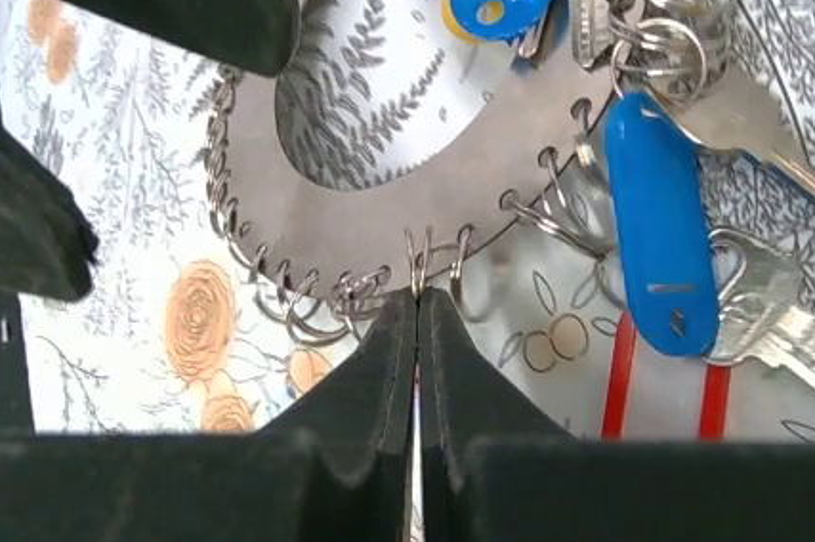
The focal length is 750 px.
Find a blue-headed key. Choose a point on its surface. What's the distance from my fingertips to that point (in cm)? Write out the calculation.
Where the fingertips would meet: at (419, 305), depth ≈ 14.9 cm
Blue-headed key: at (651, 161), depth ≈ 13.4 cm
Forward = object depth − fingertip depth = 13.4 − 14.9 = -1.5 cm
Right of the fingertips ≈ 4.2 cm
Down from the fingertips ≈ -2.8 cm
Total distance = √(forward² + right² + down²) = √((-1.5)² + 4.2² + (-2.8)²) = 5.3 cm
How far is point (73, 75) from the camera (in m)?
0.333
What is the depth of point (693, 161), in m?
0.139
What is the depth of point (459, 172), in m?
0.168
